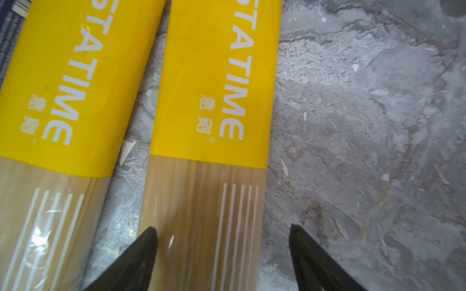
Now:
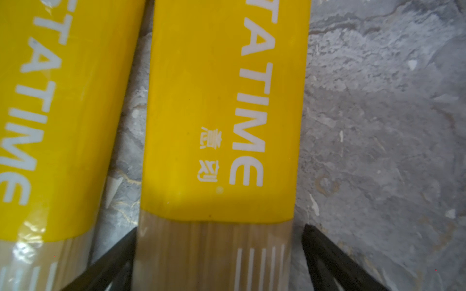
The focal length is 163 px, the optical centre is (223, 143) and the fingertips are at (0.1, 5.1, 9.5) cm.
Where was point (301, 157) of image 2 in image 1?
[275, 130]
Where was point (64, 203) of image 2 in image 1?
[94, 149]
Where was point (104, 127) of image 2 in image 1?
[127, 97]
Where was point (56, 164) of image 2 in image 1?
[92, 118]
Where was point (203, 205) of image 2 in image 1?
[199, 149]
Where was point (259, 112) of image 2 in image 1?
[242, 88]
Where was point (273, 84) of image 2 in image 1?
[252, 70]
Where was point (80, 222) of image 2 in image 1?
[103, 167]
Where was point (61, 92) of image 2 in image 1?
[101, 67]
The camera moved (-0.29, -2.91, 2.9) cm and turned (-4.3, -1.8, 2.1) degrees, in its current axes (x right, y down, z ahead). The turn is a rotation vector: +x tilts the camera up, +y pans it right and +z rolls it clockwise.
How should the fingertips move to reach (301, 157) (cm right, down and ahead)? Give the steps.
Same point in image 1: (275, 130)
Lens distortion: small
Corrected for the turn = (275, 130) rotated by (4.3, 1.8, -2.1) degrees = (280, 115)
Shift in y = 115 - 157 = -42 px
Pixels from centre = 115 - 143 = -28 px
Depth = (focal length * move down - pixels from centre * move ahead) / shift = (163 * (-2.91) - (-28) * 2.9) / (-42) = (-474.33 - (-81.2)) / (-42) = -393.13 / (-42) = 9.4 cm
Right of the camera = (x - centre x) * depth / focal length = (301 - 223) * 9.4 / 163 = 4.5 cm
Down from the camera = (y - centre y) * depth / focal length = (157 - 143) * 9.4 / 163 = 0.8 cm
Offset = (right, down, depth) - fingertips = (4.5, 0.8, 9.4) - (0.1, 5.1, 9.5) = (4.4, -4.3, -0.1) cm
Between the fingers? no
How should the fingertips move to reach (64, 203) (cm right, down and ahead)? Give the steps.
Same point in image 1: (94, 149)
Lens distortion: small
Corrected for the turn = (94, 149) rotated by (4.3, 1.8, -2.1) degrees = (102, 141)
Shift in y = 141 - 203 = -62 px
Pixels from centre = 141 - 143 = -2 px
Depth = (focal length * move down - pixels from centre * move ahead) / shift = (163 * (-2.91) - (-2) * 2.9) / (-62) = (-474.33 - (-5.8)) / (-62) = -468.53 / (-62) = 7.6 cm
Right of the camera ~ -7.4 cm
Down from the camera ~ 2.6 cm
Offset = (right, down, depth) - fingertips = (-7.4, 2.6, 7.6) - (0.1, 5.1, 9.5) = (-7.5, -2.5, -1.9) cm
Between the fingers? no
